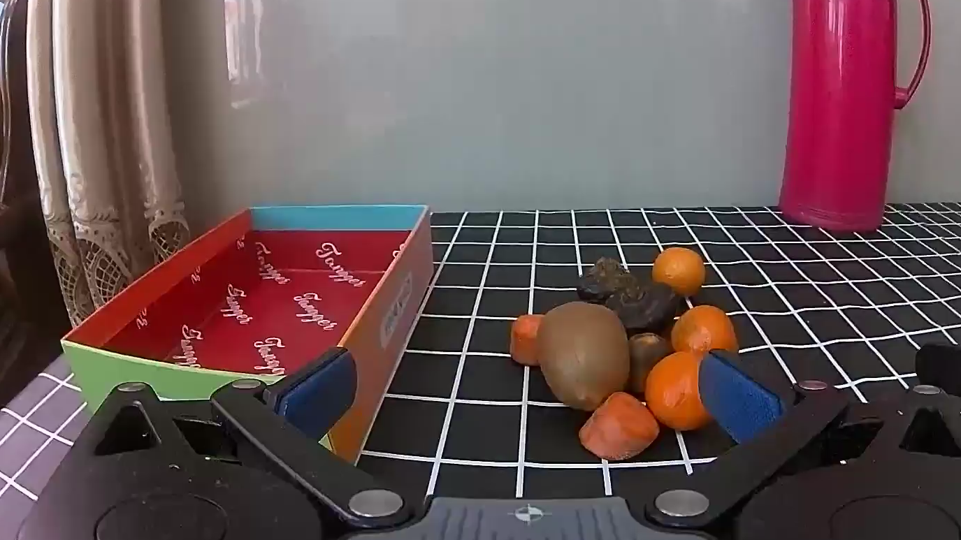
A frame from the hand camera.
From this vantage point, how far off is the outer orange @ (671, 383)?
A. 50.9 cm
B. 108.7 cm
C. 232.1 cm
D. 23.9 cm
D
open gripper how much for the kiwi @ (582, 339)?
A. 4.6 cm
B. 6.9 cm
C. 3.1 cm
A
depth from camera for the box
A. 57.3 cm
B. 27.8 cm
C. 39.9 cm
C
